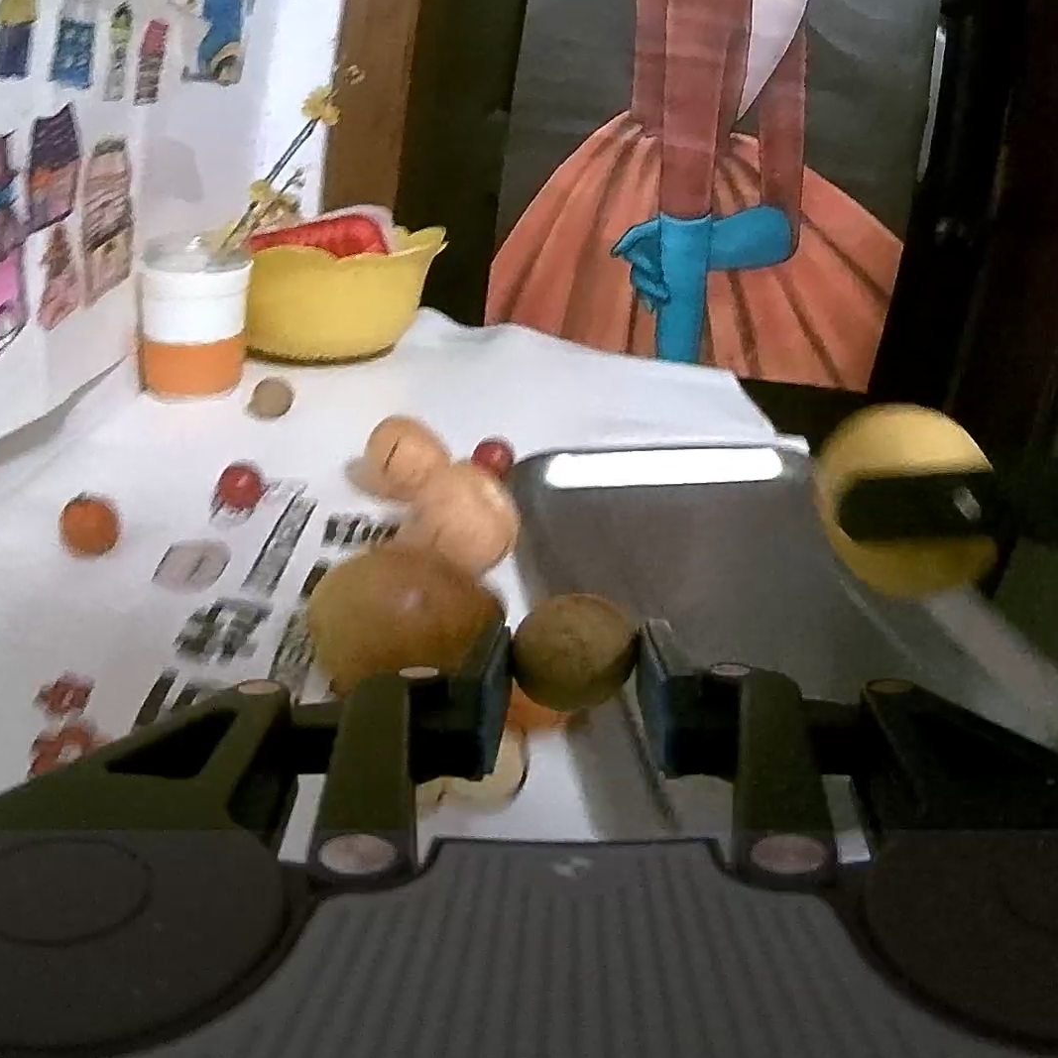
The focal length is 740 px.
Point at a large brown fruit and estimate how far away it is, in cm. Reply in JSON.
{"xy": [398, 605], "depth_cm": 22.8}
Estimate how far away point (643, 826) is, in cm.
19.6
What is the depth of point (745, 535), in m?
0.395
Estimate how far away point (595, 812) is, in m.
0.210
